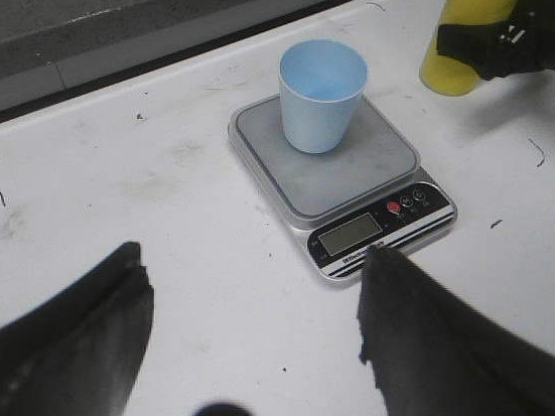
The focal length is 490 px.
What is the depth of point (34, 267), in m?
0.43
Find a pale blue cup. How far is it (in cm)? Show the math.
Pixel: (322, 72)
Edge pixels: (323, 39), (323, 151)
Span in the image = 151 - 39 = 112 px
Physical span ≈ 9.8 cm
Distance = focal length * physical span / span in the image = 490 * 9.8 / 112 = 42.9 cm
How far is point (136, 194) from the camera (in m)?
0.47
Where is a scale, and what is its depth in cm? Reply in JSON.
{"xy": [358, 195], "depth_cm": 43.5}
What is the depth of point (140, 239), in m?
0.45
